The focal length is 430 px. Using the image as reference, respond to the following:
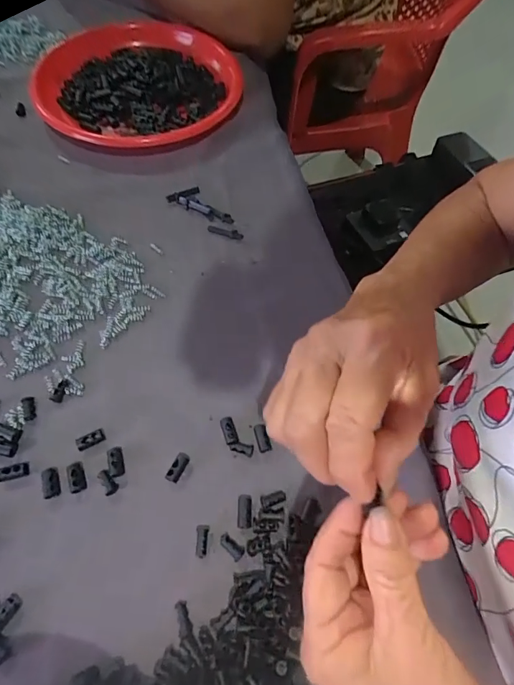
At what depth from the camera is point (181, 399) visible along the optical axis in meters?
0.32

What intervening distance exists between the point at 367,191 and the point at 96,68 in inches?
15.58

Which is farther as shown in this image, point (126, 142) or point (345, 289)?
point (126, 142)

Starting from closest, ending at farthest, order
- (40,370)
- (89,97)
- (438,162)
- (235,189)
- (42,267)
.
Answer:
(40,370) < (42,267) < (235,189) < (89,97) < (438,162)

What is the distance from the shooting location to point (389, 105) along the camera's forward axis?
841mm

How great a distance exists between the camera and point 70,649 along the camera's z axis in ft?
0.81

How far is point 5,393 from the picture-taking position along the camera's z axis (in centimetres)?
31.8

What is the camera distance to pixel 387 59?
69.0 cm

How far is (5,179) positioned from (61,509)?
12.70 inches

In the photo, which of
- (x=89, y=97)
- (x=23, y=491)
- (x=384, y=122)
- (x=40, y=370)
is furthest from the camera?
(x=384, y=122)

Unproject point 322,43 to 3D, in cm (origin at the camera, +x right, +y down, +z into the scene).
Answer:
(8.7, -39.8, 57.3)

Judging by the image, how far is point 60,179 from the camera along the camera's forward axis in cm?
42.1

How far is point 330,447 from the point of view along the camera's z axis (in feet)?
0.61

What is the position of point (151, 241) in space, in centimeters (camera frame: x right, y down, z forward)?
(-9.6, -9.2, 39.1)

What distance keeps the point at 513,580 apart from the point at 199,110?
491mm

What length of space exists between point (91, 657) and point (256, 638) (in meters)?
0.10

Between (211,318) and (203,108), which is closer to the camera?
(211,318)

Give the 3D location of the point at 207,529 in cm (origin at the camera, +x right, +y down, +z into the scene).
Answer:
(-3.2, 12.1, 27.9)

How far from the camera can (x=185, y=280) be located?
378 mm

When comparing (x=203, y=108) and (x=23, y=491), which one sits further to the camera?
(x=203, y=108)

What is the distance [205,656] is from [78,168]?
0.43 m

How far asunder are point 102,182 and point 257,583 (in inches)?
14.78

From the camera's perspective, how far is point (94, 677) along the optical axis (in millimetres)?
236
